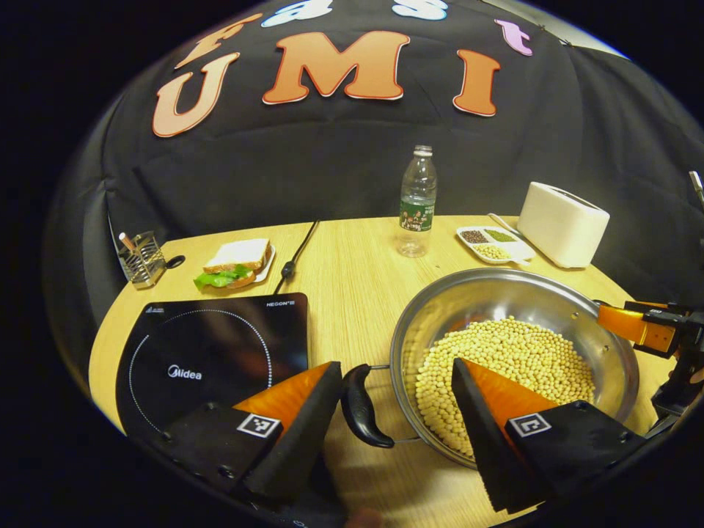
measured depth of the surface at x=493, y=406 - 75 mm
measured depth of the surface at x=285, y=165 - 569 mm
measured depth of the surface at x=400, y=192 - 657 mm
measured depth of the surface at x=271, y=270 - 412 mm
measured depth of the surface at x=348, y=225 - 578 mm
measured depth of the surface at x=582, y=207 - 272 mm
